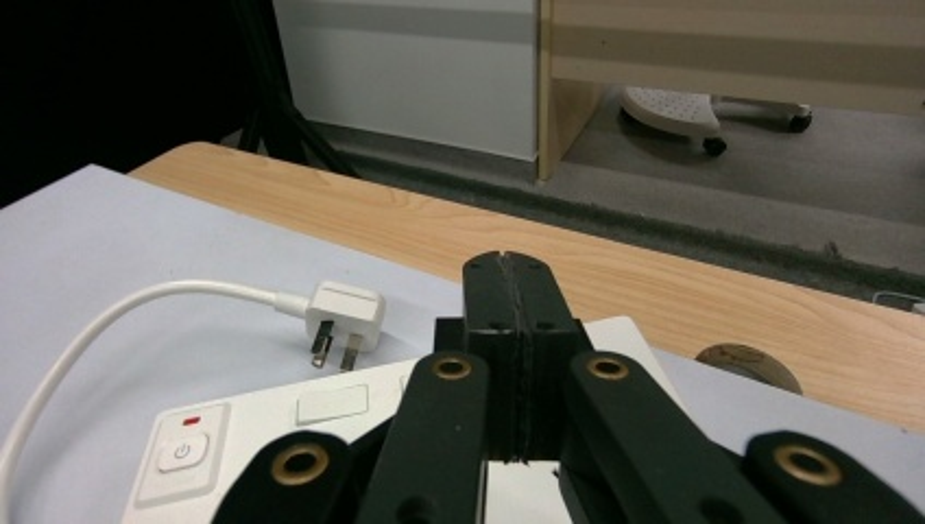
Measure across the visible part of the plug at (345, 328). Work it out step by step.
Actual span: about 3.4 cm
Endpoints: (307, 320), (377, 335)
Span in pixels = sqrt((377 - 307)^2 + (335 - 320)^2) = 72 px
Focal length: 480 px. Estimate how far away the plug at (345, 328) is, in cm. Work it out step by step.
Depth = focal length * actual span / span in pixels = 480 * 3.4 / 72 = 22.7 cm
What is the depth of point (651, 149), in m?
1.568
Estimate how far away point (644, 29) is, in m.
1.108
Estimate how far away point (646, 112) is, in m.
1.558
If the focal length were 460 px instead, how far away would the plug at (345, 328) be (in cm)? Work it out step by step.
Depth = focal length * actual span / span in pixels = 460 * 3.4 / 72 = 21.7 cm
